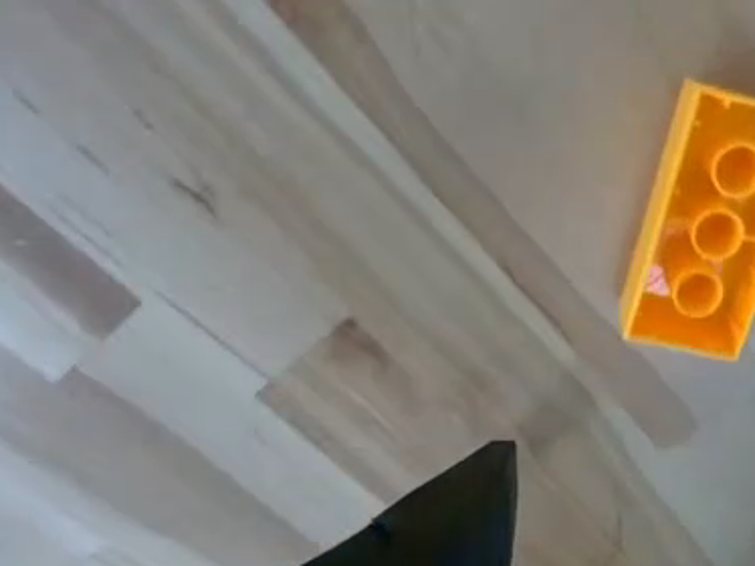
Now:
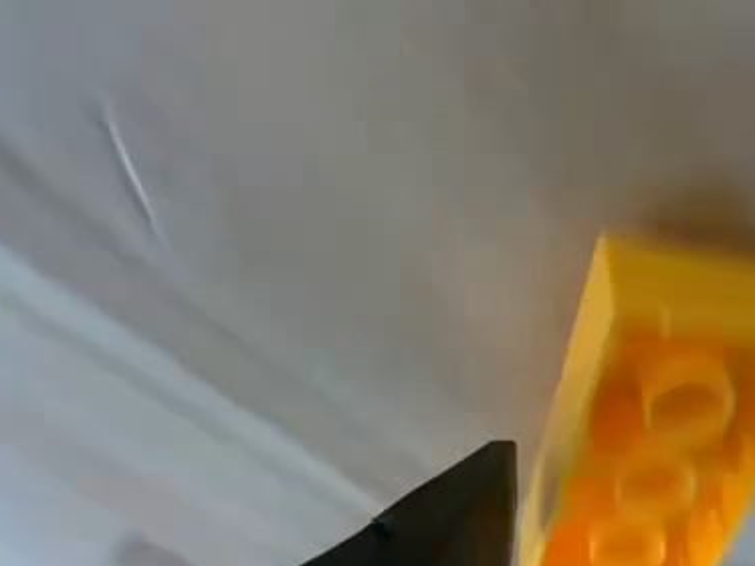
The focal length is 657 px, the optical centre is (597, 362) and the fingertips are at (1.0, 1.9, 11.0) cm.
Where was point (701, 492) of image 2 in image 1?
[746, 248]
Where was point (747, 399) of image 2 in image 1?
out of view
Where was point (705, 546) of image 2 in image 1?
[748, 295]
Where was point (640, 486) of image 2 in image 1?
[706, 234]
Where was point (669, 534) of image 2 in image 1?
[725, 280]
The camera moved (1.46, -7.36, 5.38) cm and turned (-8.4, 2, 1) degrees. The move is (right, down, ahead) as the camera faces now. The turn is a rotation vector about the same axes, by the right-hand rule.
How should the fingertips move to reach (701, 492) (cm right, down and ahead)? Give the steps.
Match in image 1: (746, 248)
Lens distortion: small
Without the rotation = (746, 248) rotated by (8.4, -2, -1) degrees = (724, 144)
Disparity in y = 144 - 492 = -348 px
Pixels from centre = 144 - 362 = -218 px
Depth = (focal length * move down - pixels from centre * move ahead) / disparity = (657 * (-7.36) - (-218) * 5.38) / (-348) = (-4835.52 - (-1172.84)) / (-348) = -3662.68 / (-348) = 10.5 cm
Right of the camera = (x - centre x) * depth / focal length = (701 - 597) * 10.5 / 657 = 1.7 cm
Down from the camera = (y - centre y) * depth / focal length = (492 - 362) * 10.5 / 657 = 2.1 cm
From the fingertips = (right, down, depth) - fingertips = (1.7, 2.1, 10.5) - (1.0, 1.9, 11.0) = (0.7, 0.2, -0.5) cm
Would the fingertips close on that exact spot? yes
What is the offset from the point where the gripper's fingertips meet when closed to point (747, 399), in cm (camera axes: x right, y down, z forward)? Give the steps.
Match in image 1: out of view, so can't triangulate
Estimated depth ~ 9.3 cm
Right of the camera = (x - centre x) * depth / focal length = (747 - 597) * 9.3 / 657 = 2.1 cm
Down from the camera = (y - centre y) * depth / focal length = (399 - 362) * 9.3 / 657 = 0.5 cm
From the fingertips = (right, down, depth) - fingertips = (2.1, 0.5, 9.3) - (1.0, 1.9, 11.0) = (1.1, -1.4, -1.7) cm
Would the fingertips close on that exact spot? no
